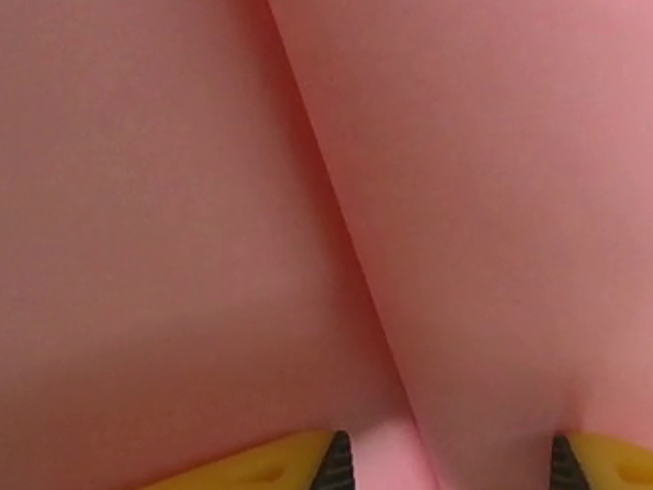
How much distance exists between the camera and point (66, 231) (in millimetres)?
74

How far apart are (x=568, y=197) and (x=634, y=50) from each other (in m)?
0.023

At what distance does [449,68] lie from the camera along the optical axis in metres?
0.090

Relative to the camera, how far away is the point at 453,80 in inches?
3.55

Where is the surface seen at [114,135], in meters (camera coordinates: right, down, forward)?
(-0.019, -0.010, 0.074)

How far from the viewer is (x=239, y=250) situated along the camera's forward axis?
84 millimetres

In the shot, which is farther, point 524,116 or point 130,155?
point 524,116

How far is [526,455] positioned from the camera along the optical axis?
0.110m

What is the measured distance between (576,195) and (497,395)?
2.9 cm

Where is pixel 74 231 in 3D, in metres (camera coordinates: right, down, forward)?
(-0.022, -0.001, 0.074)

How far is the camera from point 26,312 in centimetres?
7.4

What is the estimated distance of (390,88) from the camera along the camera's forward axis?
0.287 ft

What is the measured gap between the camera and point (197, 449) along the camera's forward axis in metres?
0.087

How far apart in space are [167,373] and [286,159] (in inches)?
0.98

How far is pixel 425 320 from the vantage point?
0.099 meters

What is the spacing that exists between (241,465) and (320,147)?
3.4 cm

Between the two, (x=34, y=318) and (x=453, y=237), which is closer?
(x=34, y=318)

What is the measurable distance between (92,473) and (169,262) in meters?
0.022

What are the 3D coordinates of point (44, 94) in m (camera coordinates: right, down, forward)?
(-0.024, -0.013, 0.070)

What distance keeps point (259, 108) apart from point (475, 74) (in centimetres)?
2.7

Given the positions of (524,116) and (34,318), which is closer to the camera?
(34,318)
